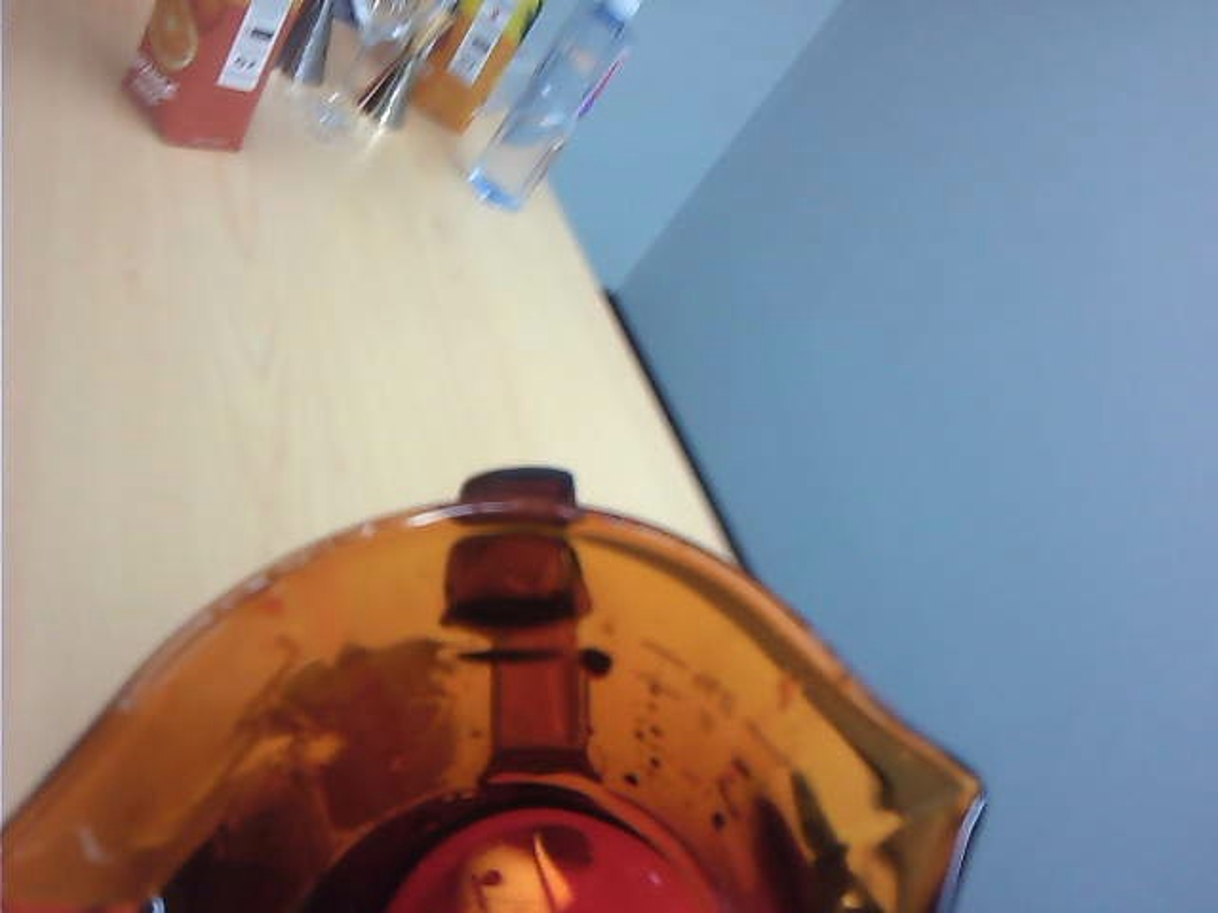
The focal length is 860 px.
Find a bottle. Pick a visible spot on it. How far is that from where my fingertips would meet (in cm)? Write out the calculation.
Where the fingertips would meet: pixel (539, 790), depth ≈ 9.6 cm
Bottle: pixel (590, 52), depth ≈ 79.5 cm
Forward = object depth − fingertip depth = 79.5 − 9.6 = 69.9 cm
Right of the fingertips ≈ -1.8 cm
Down from the fingertips ≈ -40.5 cm
Straight-line distance = √(forward² + right² + down²) = √(69.9² + (-1.8)² + (-40.5)²) = 80.8 cm
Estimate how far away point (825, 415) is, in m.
1.966
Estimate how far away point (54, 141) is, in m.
0.548
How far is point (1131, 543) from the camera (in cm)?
142.0
